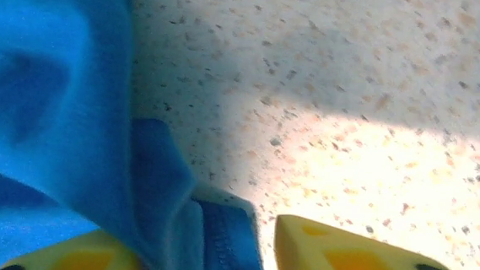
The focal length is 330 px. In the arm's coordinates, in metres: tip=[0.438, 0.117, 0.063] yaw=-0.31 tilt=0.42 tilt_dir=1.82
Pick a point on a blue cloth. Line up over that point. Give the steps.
Blue cloth: at (121, 165)
Where the gripper would land: (241, 177)
Gap right in the picture ≈ -0.022 m
Gap up in the picture ≈ 0.020 m
Picture right, in the arm's axes = (cos(yaw), sin(yaw)) = (cos(-0.31), sin(-0.31)) = (0.952, -0.305)
Picture up, in the arm's axes = (-sin(yaw), cos(yaw)) = (0.305, 0.952)
Move = gap right × picture right + gap up × picture up = -0.022 × (0.952, -0.305) + 0.020 × (0.305, 0.952) = (-0.015, 0.026) m
Target = tip + move = (0.438, 0.117) + (-0.015, 0.026) = (0.423, 0.143) m
Length of the move = √((-0.015)² + 0.026²) = 0.030 m
Lined up already (within 0.02 m)? 0.030 ≥ 0.02, so no
